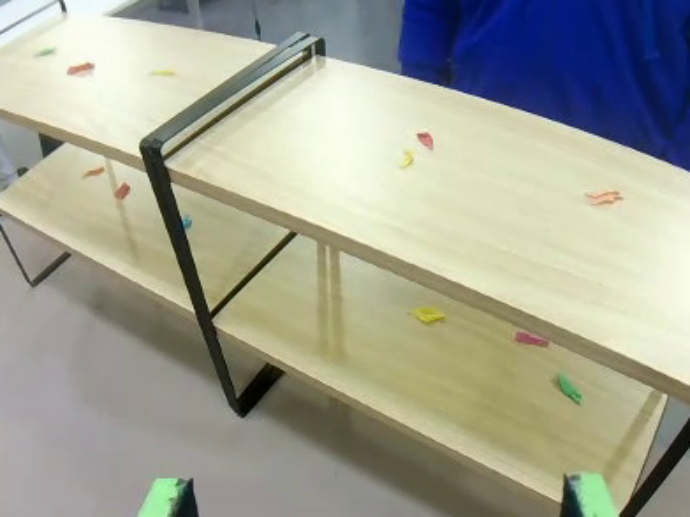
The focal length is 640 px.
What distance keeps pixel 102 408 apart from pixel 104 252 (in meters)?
0.212

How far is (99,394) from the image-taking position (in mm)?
798

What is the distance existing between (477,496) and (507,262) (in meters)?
0.381

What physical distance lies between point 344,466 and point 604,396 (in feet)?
1.019

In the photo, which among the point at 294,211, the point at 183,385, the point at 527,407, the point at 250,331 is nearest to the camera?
the point at 294,211

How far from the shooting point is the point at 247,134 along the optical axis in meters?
0.505

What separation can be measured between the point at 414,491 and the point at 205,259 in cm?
34.8

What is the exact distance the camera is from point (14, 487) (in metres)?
0.690

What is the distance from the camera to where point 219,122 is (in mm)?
518

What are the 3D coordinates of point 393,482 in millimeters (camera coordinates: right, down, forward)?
(54, 249, 678)

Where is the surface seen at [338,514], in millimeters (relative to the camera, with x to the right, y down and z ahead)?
(-7, 277, 654)

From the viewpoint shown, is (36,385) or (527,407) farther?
(36,385)

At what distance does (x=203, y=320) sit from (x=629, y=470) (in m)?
0.417

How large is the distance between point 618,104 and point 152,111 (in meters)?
0.495

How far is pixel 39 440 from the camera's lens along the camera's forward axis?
0.746 metres

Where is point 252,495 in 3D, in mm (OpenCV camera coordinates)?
(-105, 264, 678)

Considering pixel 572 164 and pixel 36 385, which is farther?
pixel 36 385

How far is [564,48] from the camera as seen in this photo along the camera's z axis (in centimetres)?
65.8

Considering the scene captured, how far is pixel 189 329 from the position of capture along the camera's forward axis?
880mm

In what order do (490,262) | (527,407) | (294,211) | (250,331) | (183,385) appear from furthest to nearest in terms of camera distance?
(183,385)
(250,331)
(527,407)
(294,211)
(490,262)

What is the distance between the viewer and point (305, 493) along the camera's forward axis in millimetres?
676

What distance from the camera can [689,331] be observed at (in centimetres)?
33.3

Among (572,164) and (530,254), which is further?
(572,164)
